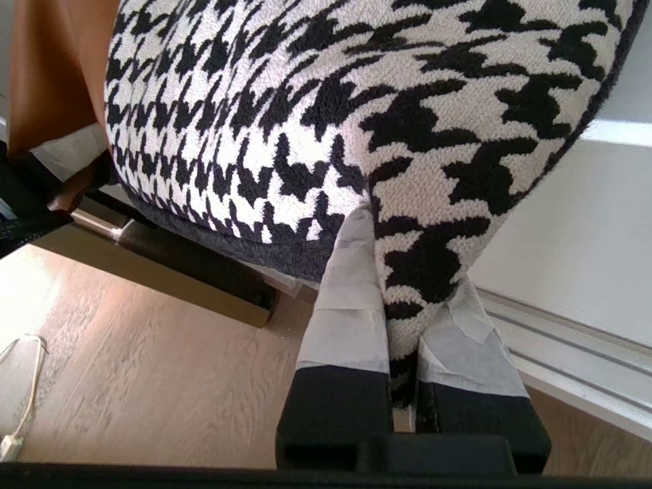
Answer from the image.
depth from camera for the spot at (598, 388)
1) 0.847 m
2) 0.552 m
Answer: 2) 0.552 m
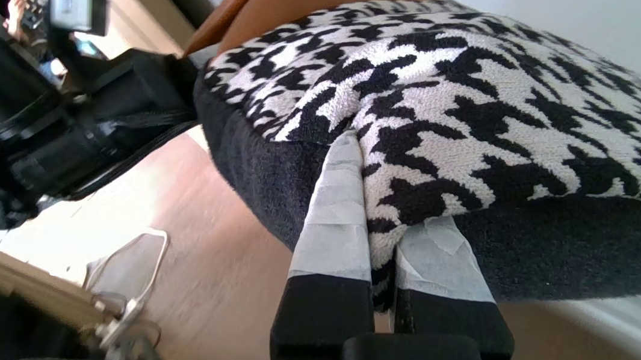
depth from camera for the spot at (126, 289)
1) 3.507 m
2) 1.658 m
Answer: 2) 1.658 m
